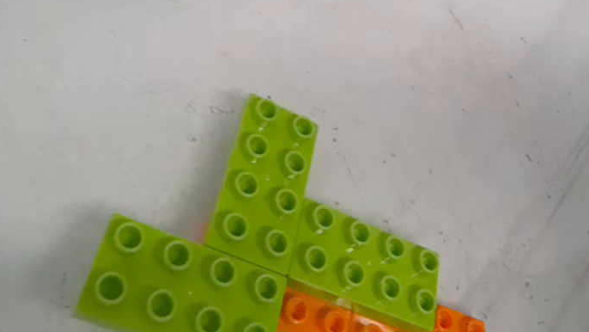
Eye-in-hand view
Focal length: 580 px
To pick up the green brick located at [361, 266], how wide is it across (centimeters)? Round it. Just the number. 3
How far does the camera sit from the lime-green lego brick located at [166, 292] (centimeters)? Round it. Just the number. 18
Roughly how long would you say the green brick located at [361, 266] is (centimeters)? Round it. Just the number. 6
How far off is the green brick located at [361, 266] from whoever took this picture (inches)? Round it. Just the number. 9
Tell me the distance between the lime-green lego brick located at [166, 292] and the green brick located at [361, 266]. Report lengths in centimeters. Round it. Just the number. 7
